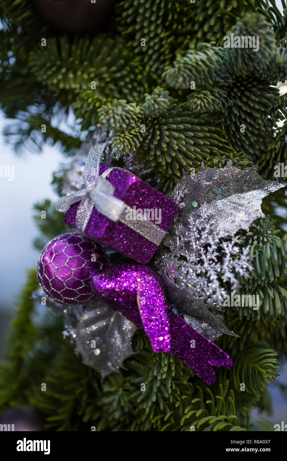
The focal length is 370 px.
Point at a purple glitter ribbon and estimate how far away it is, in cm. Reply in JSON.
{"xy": [157, 316], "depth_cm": 18.5}
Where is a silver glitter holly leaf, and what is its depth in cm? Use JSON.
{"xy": [204, 234], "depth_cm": 19.9}
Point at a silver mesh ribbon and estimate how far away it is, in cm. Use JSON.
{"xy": [104, 201], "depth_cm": 18.6}
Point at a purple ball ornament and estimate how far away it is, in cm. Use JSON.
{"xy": [70, 267], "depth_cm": 20.8}
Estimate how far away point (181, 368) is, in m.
0.221
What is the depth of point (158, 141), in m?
0.204
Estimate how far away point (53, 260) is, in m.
0.213
